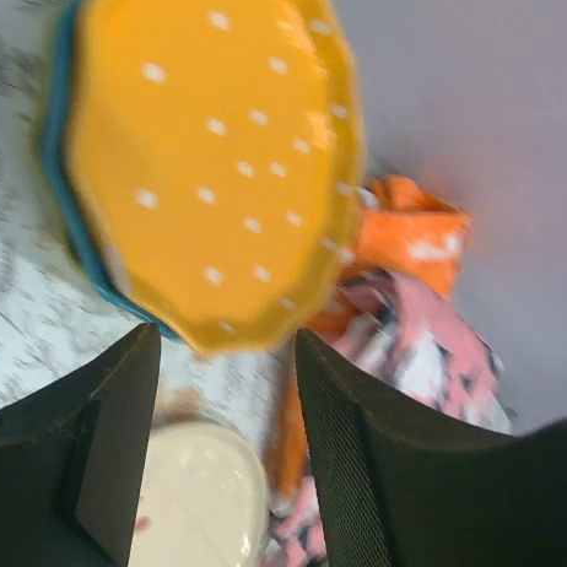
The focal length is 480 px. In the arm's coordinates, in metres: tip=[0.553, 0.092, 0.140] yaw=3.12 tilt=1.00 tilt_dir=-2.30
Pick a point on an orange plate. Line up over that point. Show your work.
Orange plate: pixel (214, 163)
Where the gripper would land: (112, 300)
Offset right in the picture ≈ 0.059 m
Offset up in the picture ≈ 0.055 m
Picture right, in the arm's axes = (cos(yaw), sin(yaw)) = (cos(3.12), sin(3.12)) = (-1.000, 0.022)
Picture up, in the arm's axes = (-sin(yaw), cos(yaw)) = (-0.022, -1.000)
Move = offset right × picture right + offset up × picture up = 0.059 × (-1.000, 0.022) + 0.055 × (-0.022, -1.000) = (-0.060, -0.054) m
New position = tip + move = (0.553, 0.092) + (-0.060, -0.054) = (0.493, 0.038) m
Distance to move = √((-0.060)² + (-0.054)²) = 0.081 m
Lined up already (within 0.02 m)? 0.081 ≥ 0.02, so no
